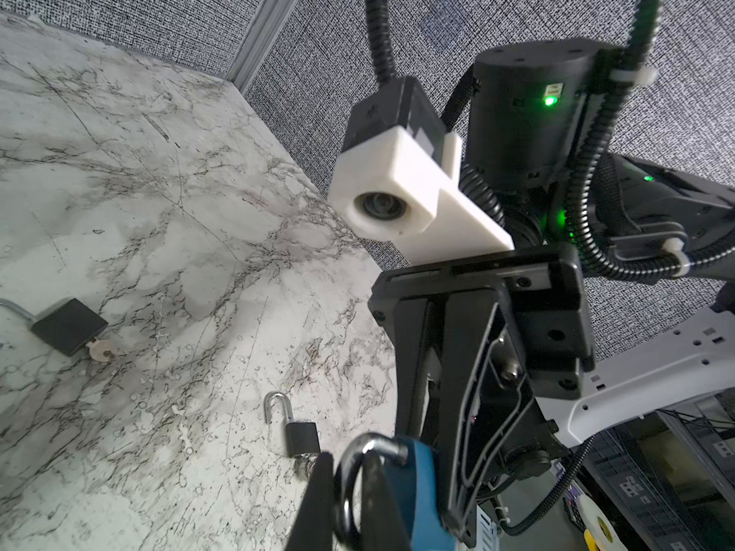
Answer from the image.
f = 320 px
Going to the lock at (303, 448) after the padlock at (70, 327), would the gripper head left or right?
right
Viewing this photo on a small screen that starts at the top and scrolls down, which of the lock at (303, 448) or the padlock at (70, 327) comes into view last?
the lock
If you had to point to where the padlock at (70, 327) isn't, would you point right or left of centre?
right
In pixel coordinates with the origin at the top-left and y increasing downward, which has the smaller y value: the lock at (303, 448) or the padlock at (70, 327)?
the padlock
